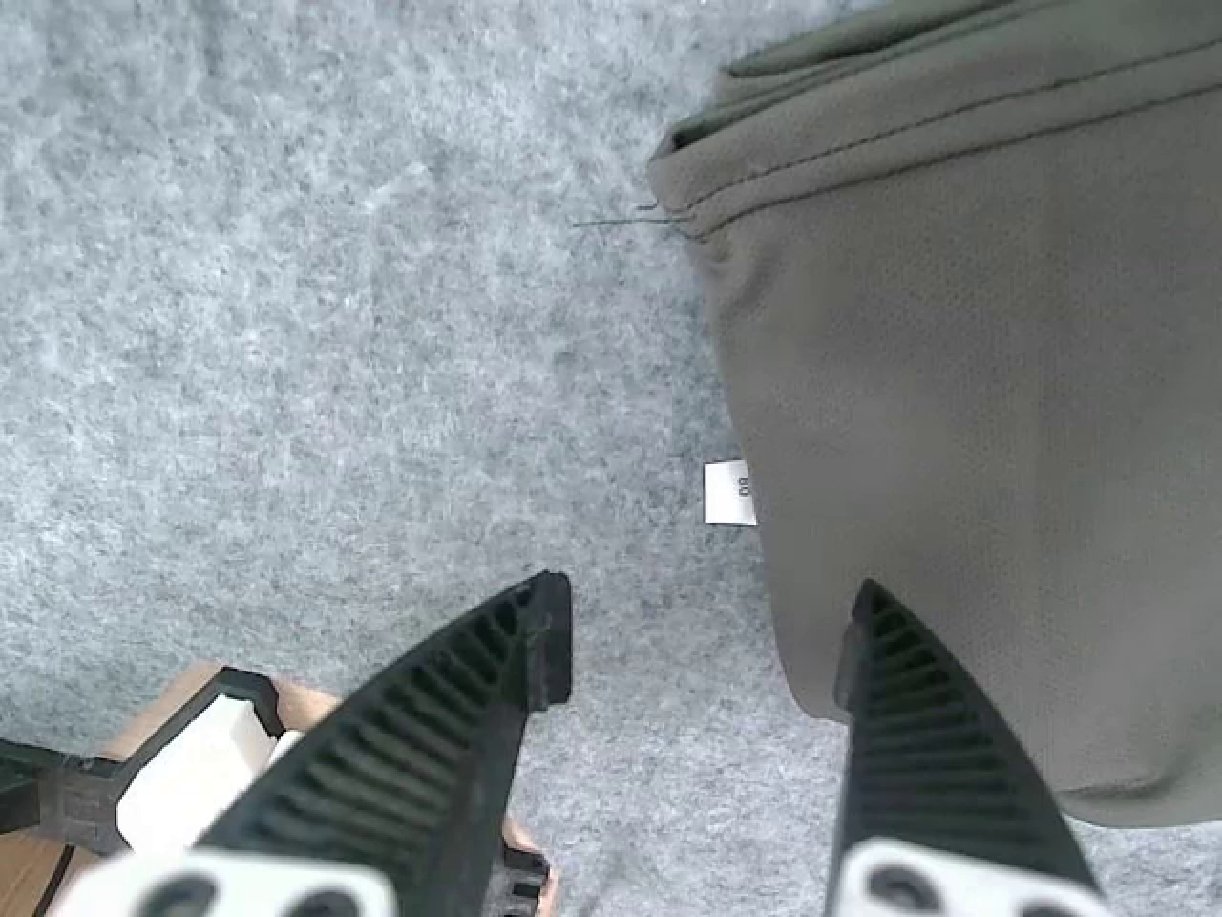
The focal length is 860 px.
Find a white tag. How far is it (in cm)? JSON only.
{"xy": [730, 493], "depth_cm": 19.5}
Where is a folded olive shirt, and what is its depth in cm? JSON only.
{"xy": [917, 381], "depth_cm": 17.0}
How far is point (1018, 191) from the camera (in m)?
0.150
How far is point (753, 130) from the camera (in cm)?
15.4
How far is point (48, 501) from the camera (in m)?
0.228
